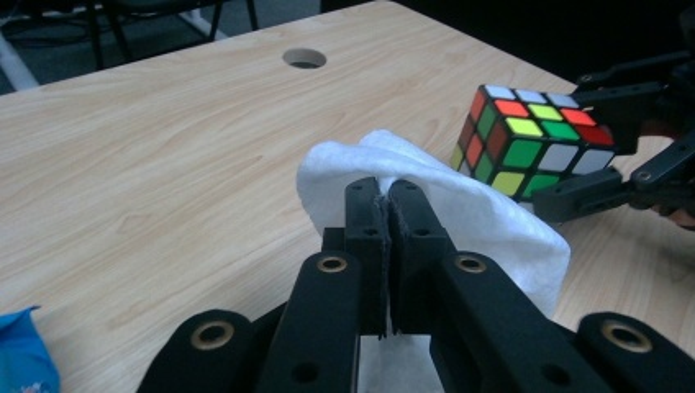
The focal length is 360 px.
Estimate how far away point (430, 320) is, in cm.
8.0
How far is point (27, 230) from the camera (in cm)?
21.5
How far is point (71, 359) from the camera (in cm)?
17.1
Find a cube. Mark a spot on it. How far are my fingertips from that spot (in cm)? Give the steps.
Where the fingertips would meet: pixel (377, 220), depth ≈ 11.4 cm
Cube: pixel (535, 143), depth ≈ 17.0 cm
Ahead = object depth - fingertip depth = 17.0 - 11.4 = 5.6 cm
Right of the fingertips ≈ 8.1 cm
Down from the fingertips ≈ -3.3 cm
Total distance = sqrt(ahead^2 + right^2 + down^2) = sqrt(5.6^2 + 8.1^2 + (-3.3)^2) = 10.4 cm
